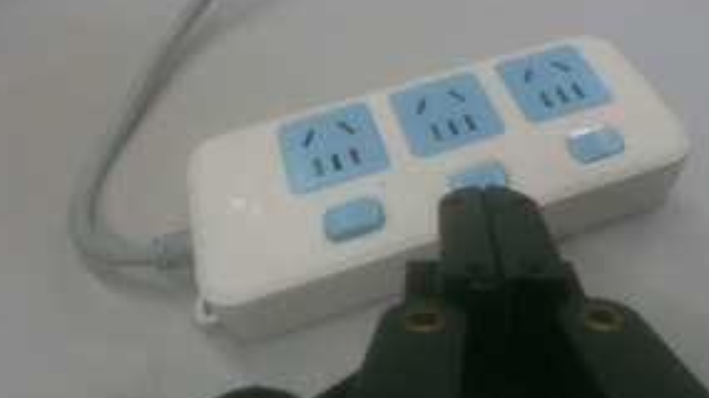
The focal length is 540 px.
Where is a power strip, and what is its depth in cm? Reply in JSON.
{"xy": [319, 187], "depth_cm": 17.8}
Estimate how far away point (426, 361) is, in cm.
6.4
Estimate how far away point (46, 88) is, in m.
0.260
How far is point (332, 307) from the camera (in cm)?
17.5
